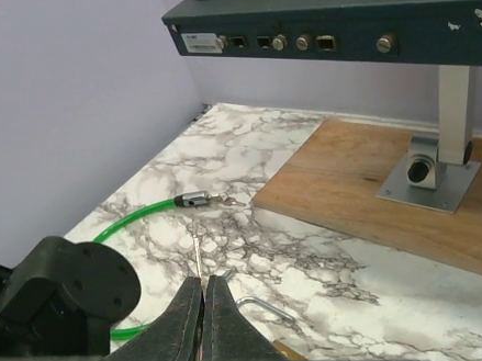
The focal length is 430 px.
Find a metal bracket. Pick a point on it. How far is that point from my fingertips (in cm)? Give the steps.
Where the fingertips would meet: pixel (206, 287), depth ≈ 14.9 cm
Metal bracket: pixel (433, 178), depth ≈ 52.8 cm
Forward = object depth − fingertip depth = 52.8 − 14.9 = 37.9 cm
Right of the fingertips ≈ 26.3 cm
Down from the fingertips ≈ -8.4 cm
Distance = √(forward² + right² + down²) = √(37.9² + 26.3² + (-8.4)²) = 46.9 cm
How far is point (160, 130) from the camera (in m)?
0.948
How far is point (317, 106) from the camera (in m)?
0.801
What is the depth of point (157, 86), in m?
0.912
